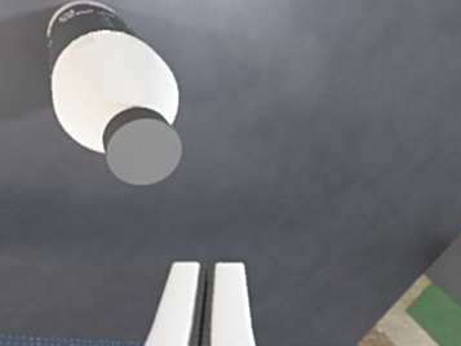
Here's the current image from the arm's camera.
1. From this vantage point, how far off is the bottle at (110, 86)?
0.16 m
2. What's the difference between how far the spot at pixel (271, 120) is and how far the spot at pixel (31, 142) is from the camera?
0.09 m
3. Nearer to camera: the spot at pixel (398, 101), or the spot at pixel (98, 96)?
the spot at pixel (98, 96)
4. Which one is less deep in the scene, the spot at pixel (72, 0) or the spot at pixel (158, 239)?
the spot at pixel (72, 0)
